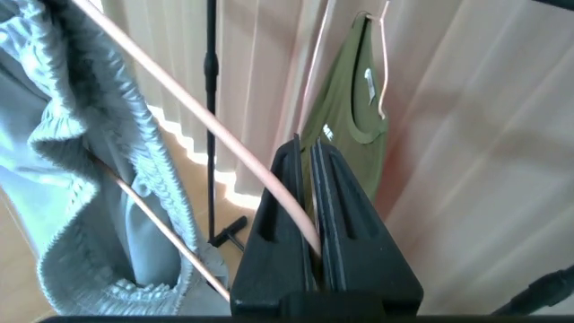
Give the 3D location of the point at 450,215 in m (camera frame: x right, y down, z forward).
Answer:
(0.384, 0.127, 0.683)

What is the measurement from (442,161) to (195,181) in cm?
98.7

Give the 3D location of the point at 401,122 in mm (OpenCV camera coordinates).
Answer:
(247, -84, 630)

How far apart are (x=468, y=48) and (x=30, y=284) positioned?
1.442 metres

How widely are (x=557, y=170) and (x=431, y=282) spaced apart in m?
0.478

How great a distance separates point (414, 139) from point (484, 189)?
173 mm

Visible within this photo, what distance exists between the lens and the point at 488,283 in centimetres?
73.0

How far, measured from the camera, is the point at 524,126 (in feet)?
1.640

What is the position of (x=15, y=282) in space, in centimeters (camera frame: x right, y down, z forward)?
(-94.0, 41.9, 100.4)

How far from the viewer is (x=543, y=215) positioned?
56.3 centimetres

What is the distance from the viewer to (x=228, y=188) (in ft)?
4.103

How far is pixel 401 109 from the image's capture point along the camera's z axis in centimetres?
61.4

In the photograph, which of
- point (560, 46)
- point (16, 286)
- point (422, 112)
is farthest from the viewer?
point (16, 286)

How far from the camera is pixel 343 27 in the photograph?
597 millimetres

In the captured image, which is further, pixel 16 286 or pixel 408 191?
pixel 16 286

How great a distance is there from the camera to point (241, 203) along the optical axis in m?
1.243

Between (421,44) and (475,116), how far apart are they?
0.165 meters

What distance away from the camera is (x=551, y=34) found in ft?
1.364

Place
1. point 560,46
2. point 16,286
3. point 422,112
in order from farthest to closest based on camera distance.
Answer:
point 16,286 > point 422,112 > point 560,46

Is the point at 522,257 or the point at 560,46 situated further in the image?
the point at 522,257

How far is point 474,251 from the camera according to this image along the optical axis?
700mm

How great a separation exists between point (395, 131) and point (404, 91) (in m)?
0.097

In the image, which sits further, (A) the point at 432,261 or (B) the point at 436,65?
(A) the point at 432,261
